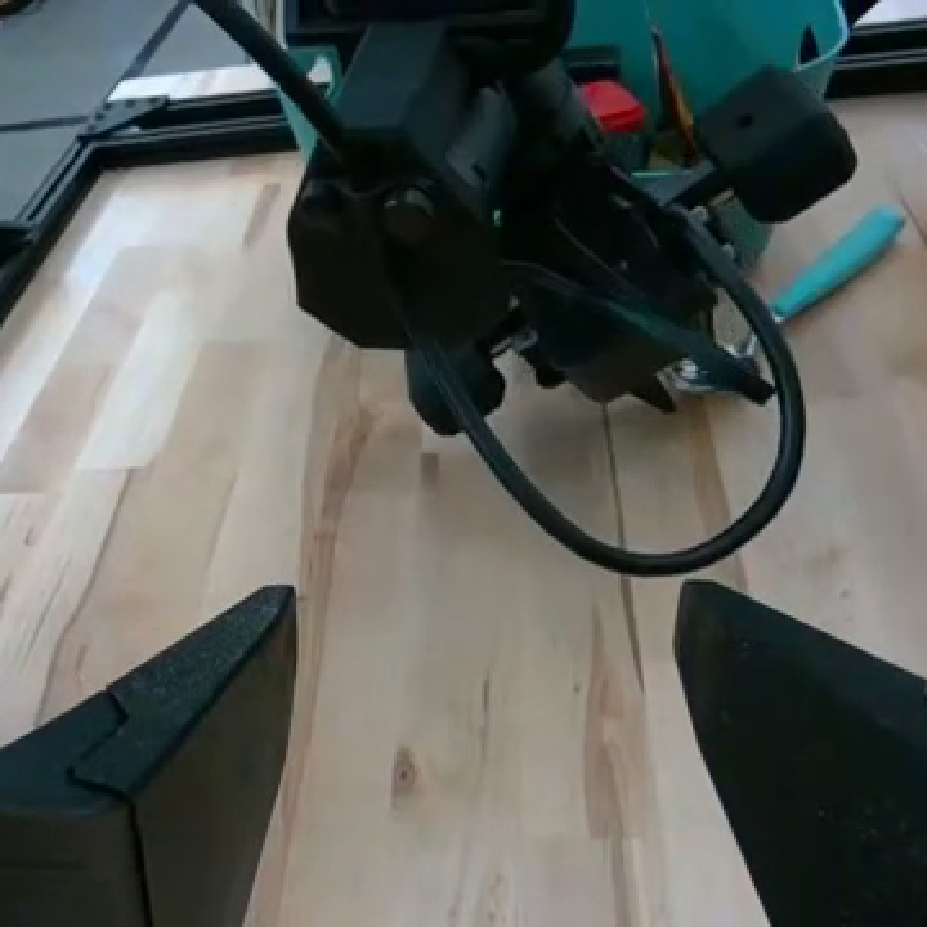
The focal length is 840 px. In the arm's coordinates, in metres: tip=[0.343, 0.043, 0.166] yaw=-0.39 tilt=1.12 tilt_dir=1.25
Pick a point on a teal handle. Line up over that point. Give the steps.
Teal handle: at (863, 243)
Where the gripper would land: below the picture
Offset right in the picture ≈ 0.202 m
Offset up in the picture ≈ 0.325 m
Picture right, in the arm's axes = (cos(yaw), sin(yaw)) = (cos(-0.39), sin(-0.39)) = (0.925, -0.380)
Picture up, in the arm's axes = (-sin(yaw), cos(yaw)) = (0.380, 0.925)
Move = offset right × picture right + offset up × picture up = 0.202 × (0.925, -0.380) + 0.325 × (0.380, 0.925) = (0.310, 0.224) m
Goal = tip + move = (0.343, 0.043) + (0.310, 0.224) = (0.653, 0.267) m
Length of the move = √(0.310² + 0.224²) = 0.382 m
Lined up before the move (within 0.02 m)? 0.382 ≥ 0.02, so no
